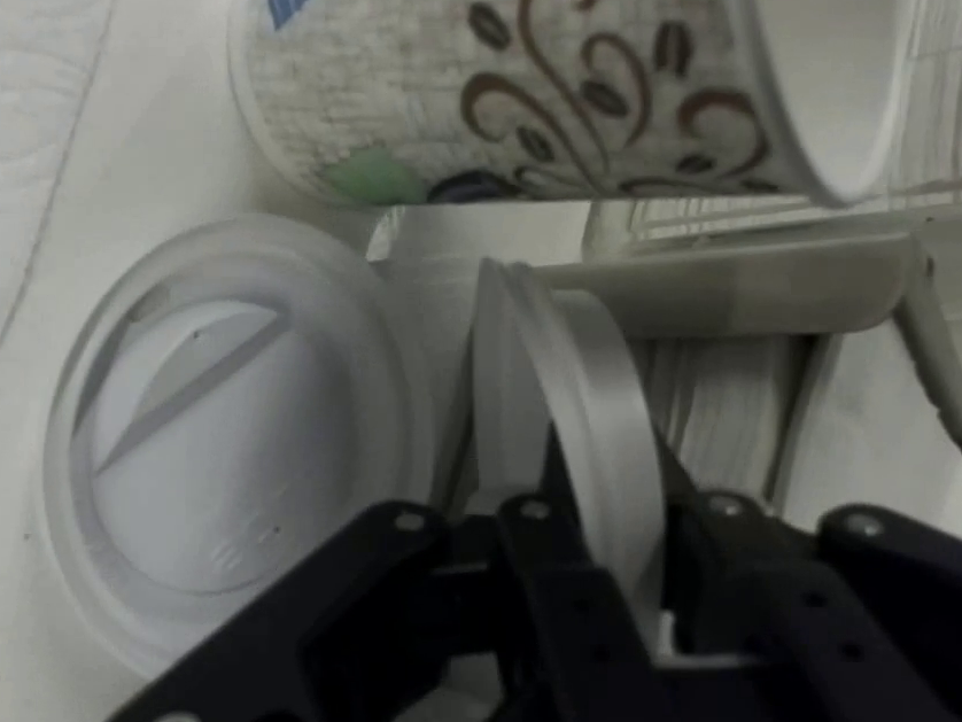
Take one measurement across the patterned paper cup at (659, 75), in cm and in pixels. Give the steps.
Actual size ≈ 12.6 cm
Opposite edges: (232, 75), (902, 75)
Apparent size = 902 − 232 = 670 px
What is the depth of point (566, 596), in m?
0.098
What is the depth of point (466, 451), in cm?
23.1
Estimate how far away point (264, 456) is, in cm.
17.9
